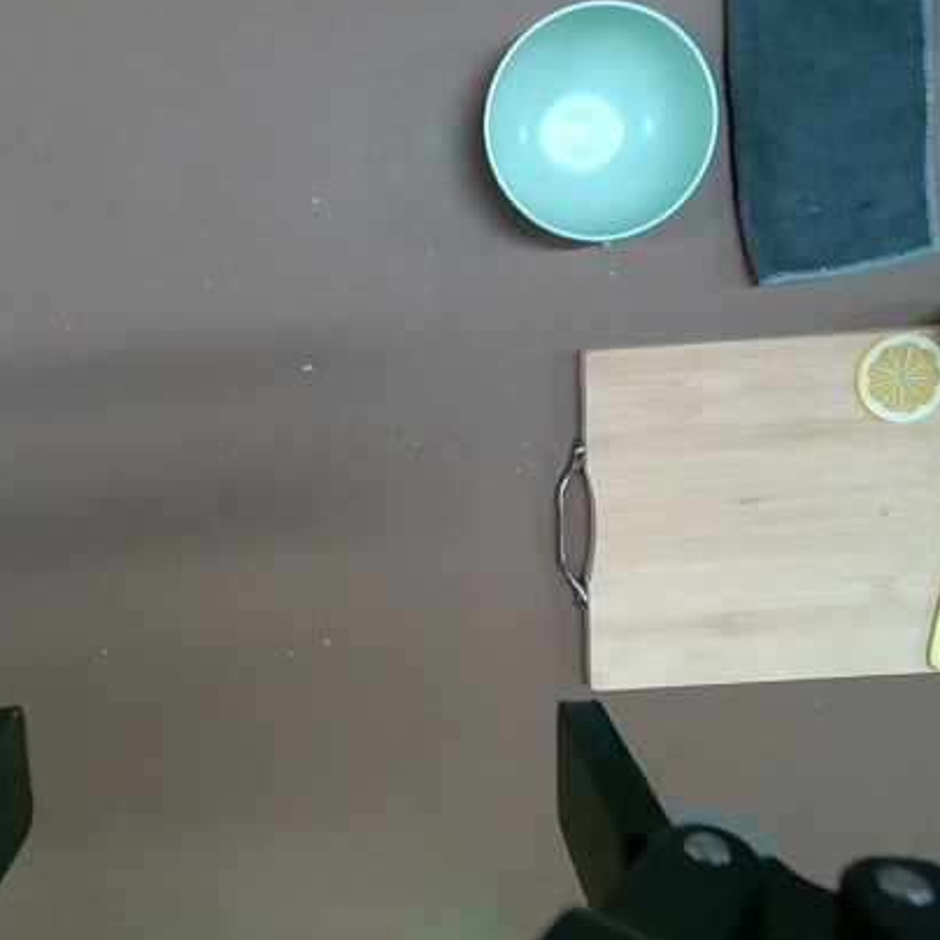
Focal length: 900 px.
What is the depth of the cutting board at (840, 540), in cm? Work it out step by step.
Real size ≈ 23.7 cm
Edge pixels: (829, 337), (848, 676)
Size in pixels = √((848 − 829)² + (676 − 337)²) = 340 px
Distance from the camera = focal length × real size / size in pixels = 900 × 23.7 / 340 = 62.7 cm
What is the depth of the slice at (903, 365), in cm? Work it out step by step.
Real size ≈ 5.8 cm
Edge pixels: (903, 333), (903, 422)
Size in pixels = 422 − 333 = 89 px
Distance from the camera = focal length × real size / size in pixels = 900 × 5.8 / 89 = 58.7 cm
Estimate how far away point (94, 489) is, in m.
0.611
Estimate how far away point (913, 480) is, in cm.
59.1
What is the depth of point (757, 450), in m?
0.589
